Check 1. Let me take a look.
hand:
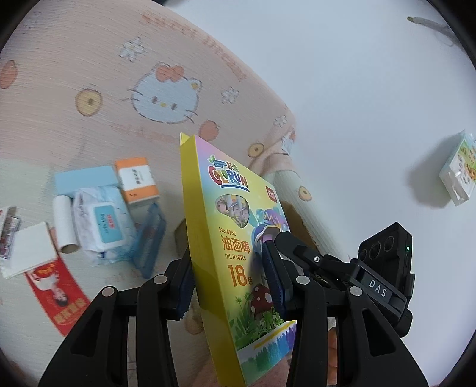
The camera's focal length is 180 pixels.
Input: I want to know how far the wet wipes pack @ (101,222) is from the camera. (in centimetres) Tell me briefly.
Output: Maybe 25 cm.
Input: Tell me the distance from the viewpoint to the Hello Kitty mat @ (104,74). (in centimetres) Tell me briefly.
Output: The camera is 24 cm from the Hello Kitty mat @ (104,74).
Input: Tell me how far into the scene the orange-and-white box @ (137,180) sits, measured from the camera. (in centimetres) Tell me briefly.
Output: Around 35 cm.
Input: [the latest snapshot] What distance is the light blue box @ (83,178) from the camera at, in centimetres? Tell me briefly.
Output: 27 cm, roughly.
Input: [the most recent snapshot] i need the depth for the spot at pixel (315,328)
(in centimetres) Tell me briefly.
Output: Looks like 5 cm.
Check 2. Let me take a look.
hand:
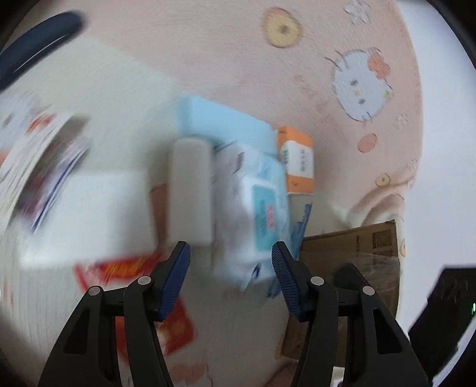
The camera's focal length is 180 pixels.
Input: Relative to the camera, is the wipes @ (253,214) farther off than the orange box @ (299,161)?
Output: no
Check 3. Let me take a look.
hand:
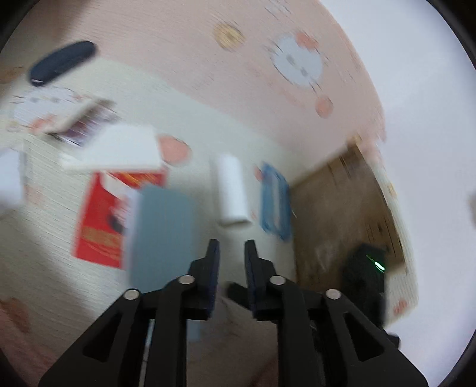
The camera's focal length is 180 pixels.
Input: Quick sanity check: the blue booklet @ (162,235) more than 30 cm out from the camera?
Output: no
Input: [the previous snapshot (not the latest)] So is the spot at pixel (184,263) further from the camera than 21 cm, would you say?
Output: no
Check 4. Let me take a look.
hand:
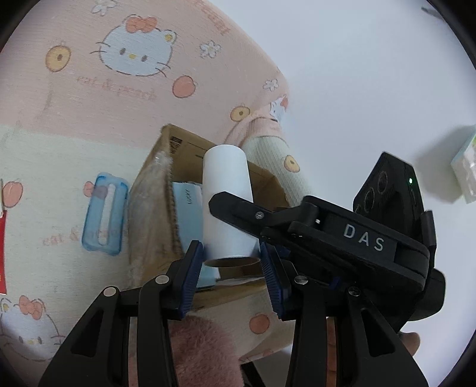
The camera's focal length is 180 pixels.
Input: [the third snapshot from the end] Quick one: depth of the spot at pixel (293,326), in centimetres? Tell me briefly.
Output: 24 cm, roughly.
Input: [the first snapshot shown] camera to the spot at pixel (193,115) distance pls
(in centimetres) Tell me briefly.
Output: Approximately 46 cm.
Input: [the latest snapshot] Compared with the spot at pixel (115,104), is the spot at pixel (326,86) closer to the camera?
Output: no
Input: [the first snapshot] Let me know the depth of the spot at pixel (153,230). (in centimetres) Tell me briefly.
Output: It's 32 cm away.
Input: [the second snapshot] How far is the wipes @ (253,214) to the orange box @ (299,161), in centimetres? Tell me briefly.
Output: It comes to 13 cm.
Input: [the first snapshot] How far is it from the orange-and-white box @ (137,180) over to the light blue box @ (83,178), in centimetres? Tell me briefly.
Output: About 12 cm apart.
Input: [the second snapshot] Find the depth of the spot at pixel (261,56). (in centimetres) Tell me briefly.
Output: That's 17 cm.
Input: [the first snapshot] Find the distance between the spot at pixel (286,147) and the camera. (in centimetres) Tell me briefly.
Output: Looks like 62 cm.
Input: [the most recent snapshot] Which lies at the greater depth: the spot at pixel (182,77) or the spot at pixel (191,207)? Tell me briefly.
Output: The spot at pixel (182,77) is deeper.
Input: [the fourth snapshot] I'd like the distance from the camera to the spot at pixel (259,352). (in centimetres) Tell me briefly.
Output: That's 33 cm.
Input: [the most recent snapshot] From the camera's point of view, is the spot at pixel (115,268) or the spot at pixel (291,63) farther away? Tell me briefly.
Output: The spot at pixel (291,63) lies farther out.
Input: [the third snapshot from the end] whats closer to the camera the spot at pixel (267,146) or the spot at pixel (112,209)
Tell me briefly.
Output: the spot at pixel (112,209)
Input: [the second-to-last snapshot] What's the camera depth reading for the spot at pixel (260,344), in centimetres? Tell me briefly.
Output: I'd say 19 cm.
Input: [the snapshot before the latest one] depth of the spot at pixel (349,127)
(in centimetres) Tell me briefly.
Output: It's roughly 53 cm from the lens.
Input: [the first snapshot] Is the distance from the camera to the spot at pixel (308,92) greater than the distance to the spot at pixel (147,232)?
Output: yes
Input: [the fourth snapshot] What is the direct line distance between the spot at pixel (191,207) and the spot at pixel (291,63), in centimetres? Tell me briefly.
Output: ~64 cm
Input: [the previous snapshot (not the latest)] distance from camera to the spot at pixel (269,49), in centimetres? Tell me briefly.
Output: Looks like 30 cm.
